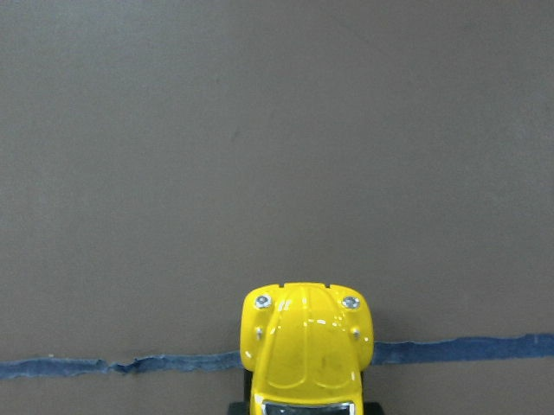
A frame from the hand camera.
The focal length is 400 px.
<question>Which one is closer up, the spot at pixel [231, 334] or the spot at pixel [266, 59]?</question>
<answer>the spot at pixel [231, 334]</answer>
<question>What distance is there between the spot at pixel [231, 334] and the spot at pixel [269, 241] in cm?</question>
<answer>4.5 cm</answer>
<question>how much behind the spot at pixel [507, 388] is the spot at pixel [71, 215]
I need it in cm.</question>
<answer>2.7 cm</answer>
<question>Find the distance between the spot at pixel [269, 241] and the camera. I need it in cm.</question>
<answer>18.9 cm</answer>
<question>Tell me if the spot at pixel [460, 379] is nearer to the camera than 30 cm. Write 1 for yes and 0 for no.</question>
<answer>1</answer>
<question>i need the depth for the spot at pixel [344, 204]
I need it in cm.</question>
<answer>19.2 cm</answer>
